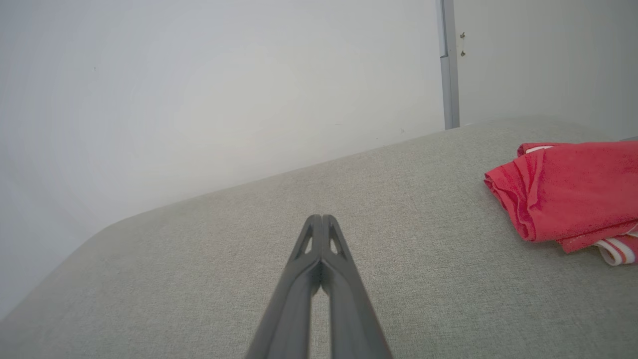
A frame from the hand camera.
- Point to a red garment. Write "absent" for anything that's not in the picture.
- (x=573, y=195)
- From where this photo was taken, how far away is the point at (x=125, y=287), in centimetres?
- 33.8 cm
